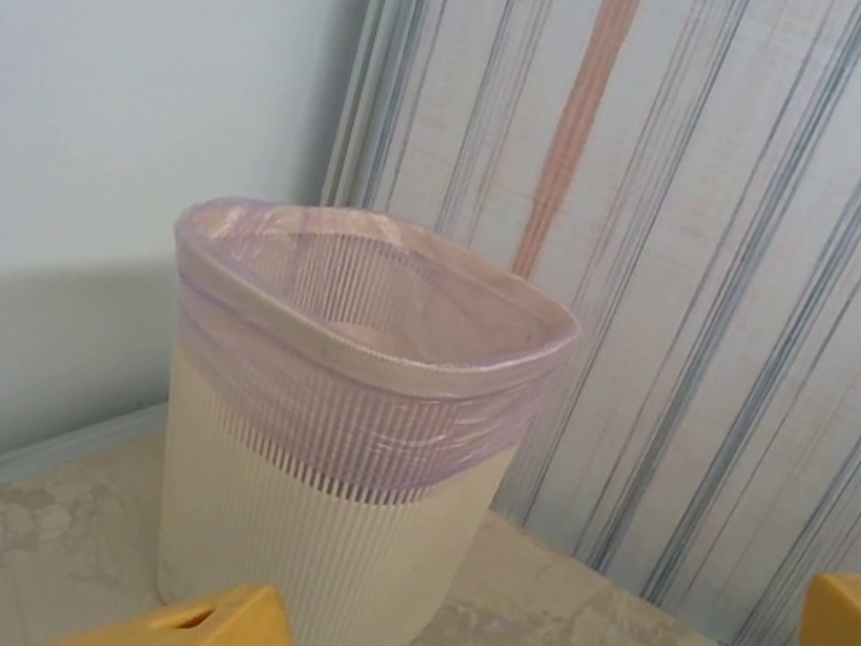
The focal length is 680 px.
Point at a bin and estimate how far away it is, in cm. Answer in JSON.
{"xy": [363, 370], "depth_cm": 36.0}
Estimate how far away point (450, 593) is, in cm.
64.8
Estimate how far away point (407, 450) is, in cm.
39.5
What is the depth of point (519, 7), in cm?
71.9
